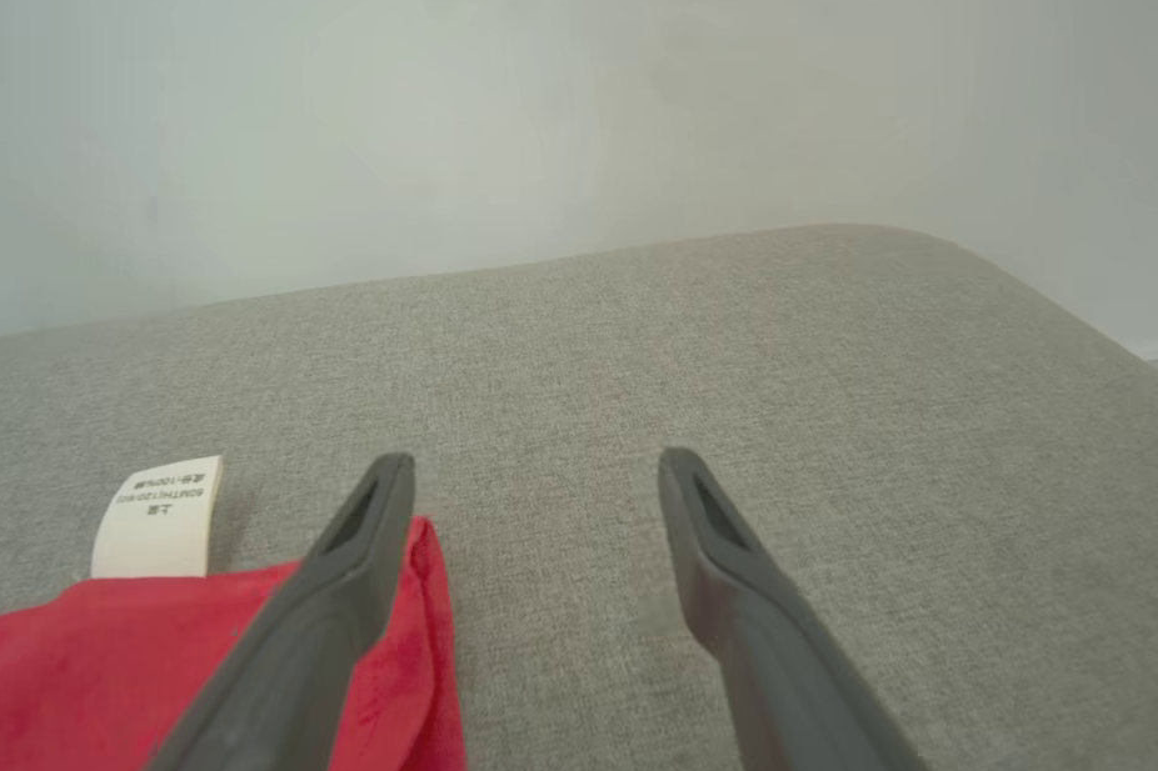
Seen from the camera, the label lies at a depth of 15.5 cm.
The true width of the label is 2.8 cm.
